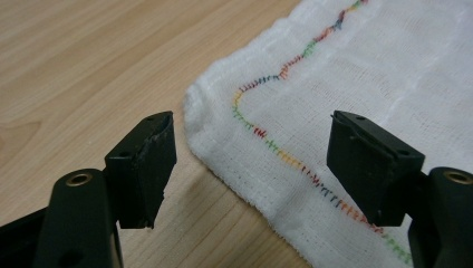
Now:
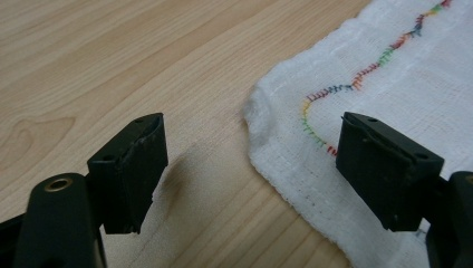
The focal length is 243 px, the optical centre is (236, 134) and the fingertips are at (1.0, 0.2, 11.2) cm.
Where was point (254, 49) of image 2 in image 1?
[197, 52]
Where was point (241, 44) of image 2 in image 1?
[185, 48]
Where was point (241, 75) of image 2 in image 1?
[184, 75]
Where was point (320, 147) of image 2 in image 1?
[248, 130]
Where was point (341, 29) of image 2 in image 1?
[273, 28]
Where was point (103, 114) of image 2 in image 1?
[65, 117]
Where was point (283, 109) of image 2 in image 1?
[218, 100]
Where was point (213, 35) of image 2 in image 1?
[162, 42]
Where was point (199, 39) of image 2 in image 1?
[149, 47]
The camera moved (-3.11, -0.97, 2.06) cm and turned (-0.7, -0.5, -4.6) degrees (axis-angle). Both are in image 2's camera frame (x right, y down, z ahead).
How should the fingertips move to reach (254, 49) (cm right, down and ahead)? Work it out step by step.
Match in image 1: (197, 52)
Lens distortion: small
Corrected for the turn = (197, 52) rotated by (0.7, 0.5, 4.6) degrees = (206, 46)
Shift in x = 206 - 254 = -48 px
Pixels from centre = 206 - 236 = -30 px
Depth = (focal length · move right - pixels from centre · move ahead) / shift = (243 · (-3.11) - (-30) · 2.06) / (-48) = (-755.73 - (-61.8)) / (-48) = -693.93 / (-48) = 14.5 cm
Right of the camera = (x - centre x) · depth / focal length = (254 - 236) · 14.5 / 243 = 1.1 cm
Down from the camera = (y - centre y) · depth / focal length = (49 - 134) · 14.5 / 243 = -5.1 cm
From the fingertips = (right, down, depth) - fingertips = (1.1, -5.1, 14.5) - (1.0, 0.2, 11.2) = (0.1, -5.3, 3.3) cm
Is that point where the fingertips would close? no
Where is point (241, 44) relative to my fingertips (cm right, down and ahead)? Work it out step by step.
Match in image 1: (185, 48)
Lens distortion: small
Corrected for the turn = (185, 48) rotated by (0.7, 0.5, 4.6) degrees = (194, 41)
Shift in x = 194 - 241 = -47 px
Pixels from centre = 194 - 236 = -42 px
Depth = (focal length · move right - pixels from centre · move ahead) / shift = (243 · (-3.11) - (-42) · 2.06) / (-47) = (-755.73 - (-86.52)) / (-47) = -669.21 / (-47) = 14.2 cm
Right of the camera = (x - centre x) · depth / focal length = (241 - 236) · 14.2 / 243 = 0.3 cm
Down from the camera = (y - centre y) · depth / focal length = (44 - 134) · 14.2 / 243 = -5.3 cm
From the fingertips = (right, down, depth) - fingertips = (0.3, -5.3, 14.2) - (1.0, 0.2, 11.2) = (-0.7, -5.5, 3.0) cm
Is that point where the fingertips would close? no
